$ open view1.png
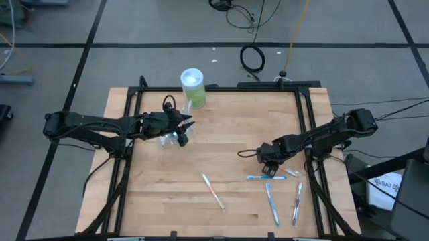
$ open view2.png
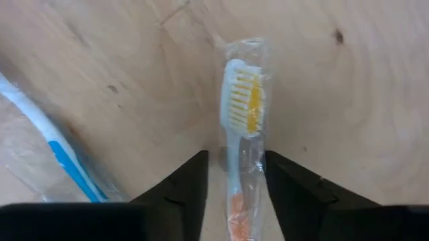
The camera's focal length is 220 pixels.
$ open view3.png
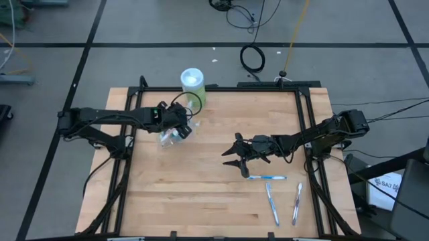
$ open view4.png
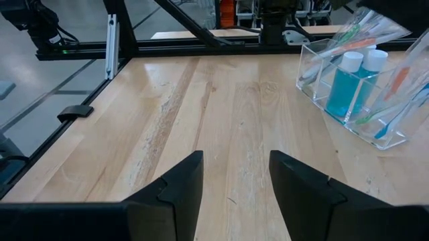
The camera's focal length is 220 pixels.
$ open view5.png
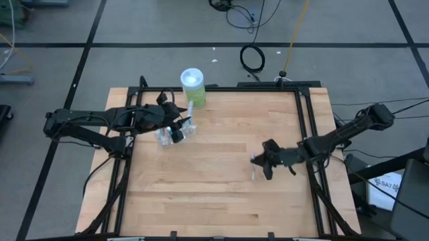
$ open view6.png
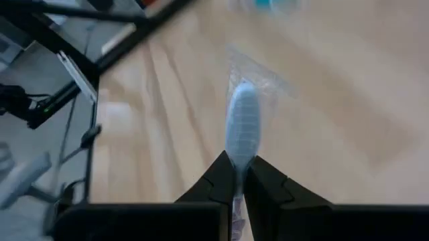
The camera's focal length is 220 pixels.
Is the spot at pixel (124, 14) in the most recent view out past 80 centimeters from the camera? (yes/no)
no
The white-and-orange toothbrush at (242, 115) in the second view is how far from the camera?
about 9 centimeters
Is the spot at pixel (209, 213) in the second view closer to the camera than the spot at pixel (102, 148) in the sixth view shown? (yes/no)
yes
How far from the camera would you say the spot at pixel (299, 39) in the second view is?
about 9 centimeters
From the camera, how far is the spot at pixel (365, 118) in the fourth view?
about 29 centimeters
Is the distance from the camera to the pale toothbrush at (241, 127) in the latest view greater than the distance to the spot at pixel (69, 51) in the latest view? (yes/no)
no
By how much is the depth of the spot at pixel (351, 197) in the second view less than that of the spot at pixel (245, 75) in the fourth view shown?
39 centimeters
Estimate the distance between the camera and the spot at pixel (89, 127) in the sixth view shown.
about 49 centimeters
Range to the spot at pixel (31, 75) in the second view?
about 9 centimeters
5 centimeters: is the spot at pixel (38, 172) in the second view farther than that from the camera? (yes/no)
yes
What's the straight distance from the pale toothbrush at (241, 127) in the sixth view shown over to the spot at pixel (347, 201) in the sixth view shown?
about 16 centimeters
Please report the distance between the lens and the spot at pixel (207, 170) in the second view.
about 9 centimeters
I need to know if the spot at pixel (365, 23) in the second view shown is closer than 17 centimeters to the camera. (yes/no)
yes
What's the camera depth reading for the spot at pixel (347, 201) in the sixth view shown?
about 19 centimeters
